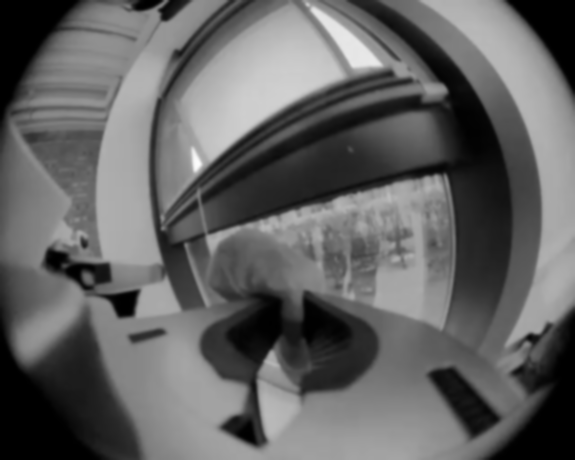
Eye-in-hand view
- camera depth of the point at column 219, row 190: 22.9 cm.
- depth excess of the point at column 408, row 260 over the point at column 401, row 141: 8.4 cm.
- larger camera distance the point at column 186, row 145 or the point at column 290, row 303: The point at column 186, row 145.
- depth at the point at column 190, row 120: 53.8 cm.
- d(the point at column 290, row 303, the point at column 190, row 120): 96.8 cm.
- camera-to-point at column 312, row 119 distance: 12.6 cm.
